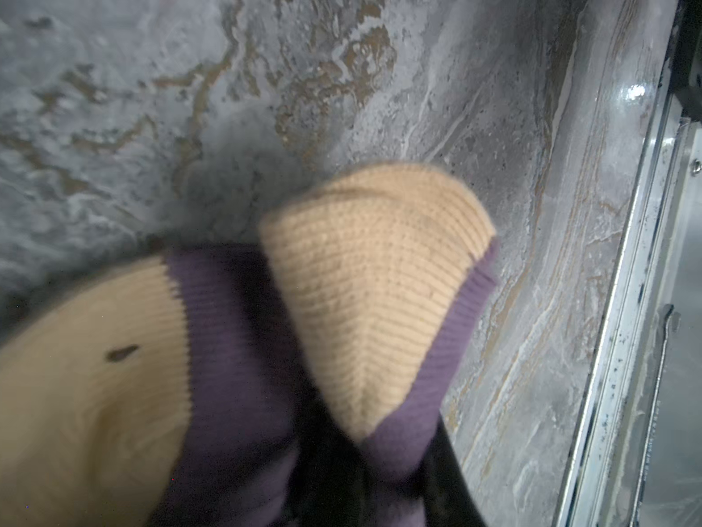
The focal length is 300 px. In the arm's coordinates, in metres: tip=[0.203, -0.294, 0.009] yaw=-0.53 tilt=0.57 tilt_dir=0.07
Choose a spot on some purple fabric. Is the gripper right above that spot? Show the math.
Purple fabric: at (394, 445)
Going straight down, the gripper lands at: (371, 396)
Gap right in the image ≈ -0.015 m (as if seen from straight overhead; perspective puts the point's pixel right of the landing spot)
Gap up in the image ≈ 0.019 m (as if seen from straight overhead; perspective puts the point's pixel below the landing spot)
Image right, in the arm's axes = (cos(yaw), sin(yaw)) = (cos(-0.53), sin(-0.53)) = (0.863, -0.506)
Image up, in the arm's axes = (-sin(yaw), cos(yaw)) = (0.506, 0.863)
Move = gap right × image right + gap up × image up = -0.015 × (0.863, -0.506) + 0.019 × (0.506, 0.863) = (-0.003, 0.024) m
New position = tip + move = (0.203, -0.294) + (-0.003, 0.024) = (0.200, -0.270) m
Length of the move = √((-0.003)² + 0.024²) = 0.024 m
Lined up (within 0.02 m)? 0.024 ≥ 0.02, so no
